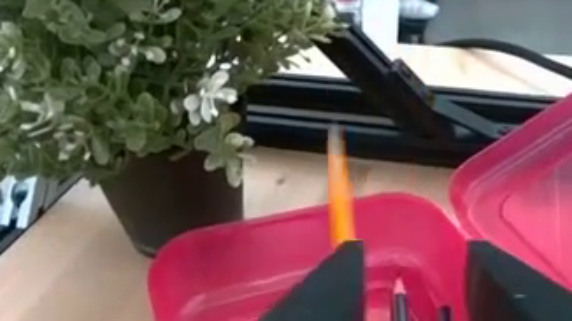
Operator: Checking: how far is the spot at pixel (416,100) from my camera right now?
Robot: 13.2in.
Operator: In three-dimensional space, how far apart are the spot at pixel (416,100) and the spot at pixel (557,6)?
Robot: 99.6in.
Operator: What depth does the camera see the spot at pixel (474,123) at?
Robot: 13.4in.
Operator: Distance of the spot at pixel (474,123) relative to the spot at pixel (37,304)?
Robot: 10.3in.
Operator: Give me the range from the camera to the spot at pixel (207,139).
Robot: 8.9in.
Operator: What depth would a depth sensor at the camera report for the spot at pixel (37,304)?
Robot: 11.8in.
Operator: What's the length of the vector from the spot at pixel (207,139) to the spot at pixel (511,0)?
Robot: 106.6in.
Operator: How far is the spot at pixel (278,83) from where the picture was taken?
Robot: 16.6in.
